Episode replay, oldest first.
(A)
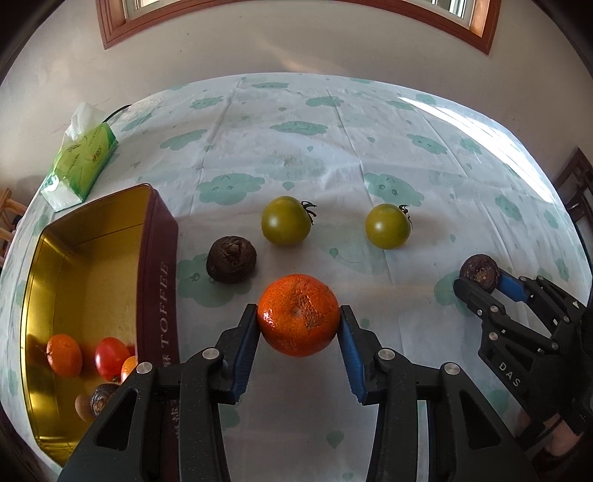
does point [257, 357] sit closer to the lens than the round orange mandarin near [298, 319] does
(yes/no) no
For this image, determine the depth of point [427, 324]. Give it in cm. 15
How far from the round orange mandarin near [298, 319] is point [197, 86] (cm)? 51
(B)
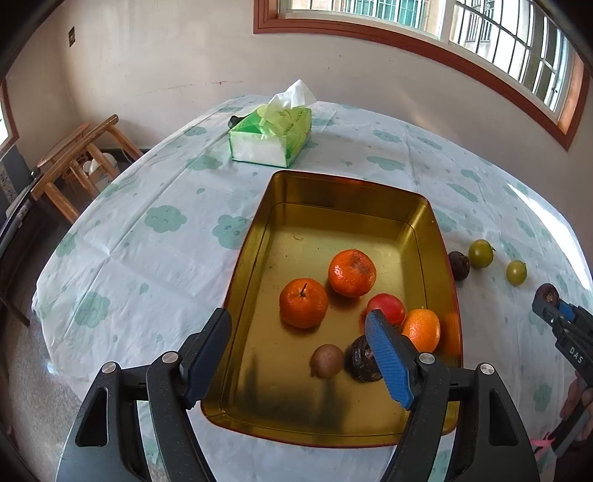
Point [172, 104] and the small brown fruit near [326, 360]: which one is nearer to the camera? small brown fruit near [326, 360]
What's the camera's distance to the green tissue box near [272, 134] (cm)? 28
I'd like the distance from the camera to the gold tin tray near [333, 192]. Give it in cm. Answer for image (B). 25
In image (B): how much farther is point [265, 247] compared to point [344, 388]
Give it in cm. 8
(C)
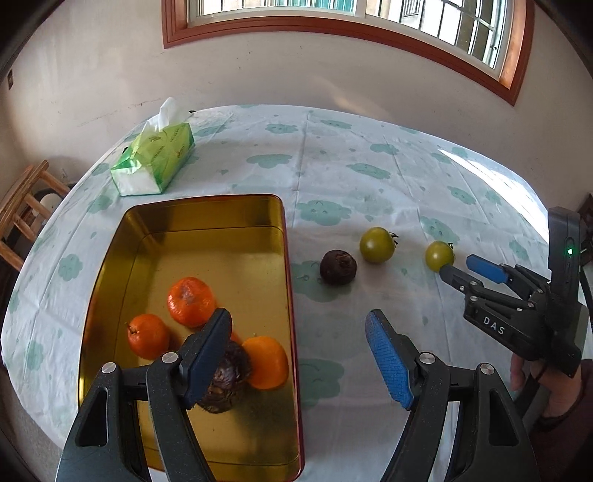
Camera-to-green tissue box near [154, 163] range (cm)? 25
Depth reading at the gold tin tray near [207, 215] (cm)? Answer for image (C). 23
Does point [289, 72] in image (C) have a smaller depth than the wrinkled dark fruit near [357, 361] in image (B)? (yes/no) no
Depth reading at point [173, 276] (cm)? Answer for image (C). 21
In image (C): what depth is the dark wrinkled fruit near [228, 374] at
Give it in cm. 12
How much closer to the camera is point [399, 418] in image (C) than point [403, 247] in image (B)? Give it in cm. 10
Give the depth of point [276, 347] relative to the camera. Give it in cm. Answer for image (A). 10
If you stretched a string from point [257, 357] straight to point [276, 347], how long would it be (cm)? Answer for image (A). 4
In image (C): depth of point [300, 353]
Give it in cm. 18
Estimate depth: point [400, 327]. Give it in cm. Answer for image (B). 17
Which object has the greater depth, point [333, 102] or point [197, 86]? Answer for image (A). point [197, 86]
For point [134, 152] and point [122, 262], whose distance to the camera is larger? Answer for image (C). point [134, 152]
